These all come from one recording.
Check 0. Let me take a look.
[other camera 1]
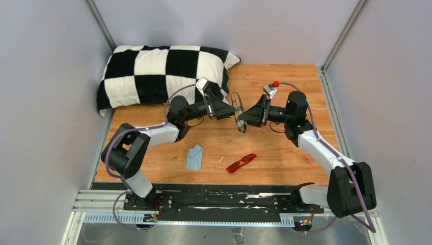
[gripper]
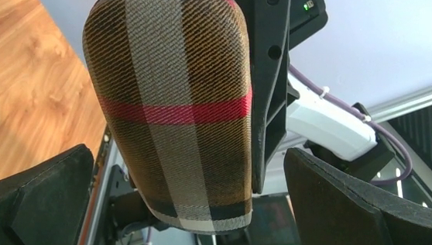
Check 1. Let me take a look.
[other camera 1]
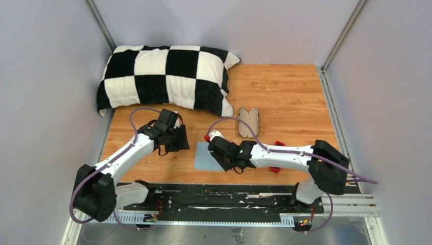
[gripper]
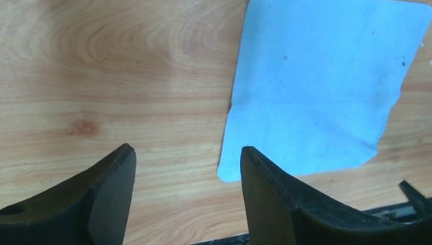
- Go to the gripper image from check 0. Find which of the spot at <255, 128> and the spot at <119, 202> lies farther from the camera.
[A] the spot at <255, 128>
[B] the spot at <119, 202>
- B
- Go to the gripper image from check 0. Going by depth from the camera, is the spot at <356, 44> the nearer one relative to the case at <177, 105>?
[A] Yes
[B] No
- B
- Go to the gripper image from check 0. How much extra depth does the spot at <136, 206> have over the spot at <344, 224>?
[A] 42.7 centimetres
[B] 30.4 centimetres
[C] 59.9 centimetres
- A
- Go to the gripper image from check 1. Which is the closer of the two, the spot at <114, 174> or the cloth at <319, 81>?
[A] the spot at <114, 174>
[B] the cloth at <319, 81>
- A
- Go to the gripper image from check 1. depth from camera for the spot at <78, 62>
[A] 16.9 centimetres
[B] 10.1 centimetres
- A
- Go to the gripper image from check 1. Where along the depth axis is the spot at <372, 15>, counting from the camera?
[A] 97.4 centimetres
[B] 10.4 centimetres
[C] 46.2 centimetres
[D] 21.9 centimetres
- D
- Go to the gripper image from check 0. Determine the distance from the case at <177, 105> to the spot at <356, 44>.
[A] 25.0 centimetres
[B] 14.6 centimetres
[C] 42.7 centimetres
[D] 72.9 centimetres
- D
